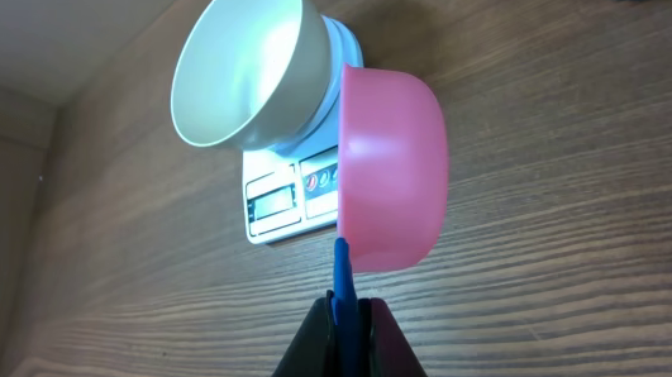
### Report the point-to-point distance between the pink scoop near (394,148) and the scale near (289,170).
268 mm

### narrower than 15 mm, the pink scoop near (394,148)? Write 1 for yes and 0 for no.
0

### How long is the pink scoop near (394,148)?
65 mm

